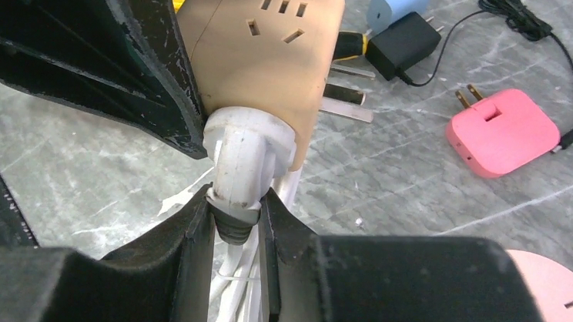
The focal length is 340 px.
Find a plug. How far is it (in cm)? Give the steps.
Location: (406, 42)
Edges: (388, 28), (416, 63)
Size in the image = sqrt((416 - 388)**2 + (63 - 28)**2) = 45 px
Physical size ~ 3.8 cm
Distance = focal length * physical size / size in the image = 340 * 3.8 / 45 = 28.7 cm
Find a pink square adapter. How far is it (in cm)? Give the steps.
Location: (501, 133)
Edges: (467, 86), (525, 163)
Size in the image = sqrt((525 - 467)**2 + (163 - 86)**2) = 96 px
Physical size ~ 7.3 cm
Distance = focal length * physical size / size in the image = 340 * 7.3 / 96 = 25.9 cm
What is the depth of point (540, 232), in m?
0.243
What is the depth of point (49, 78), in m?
0.108
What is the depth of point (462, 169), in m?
0.264
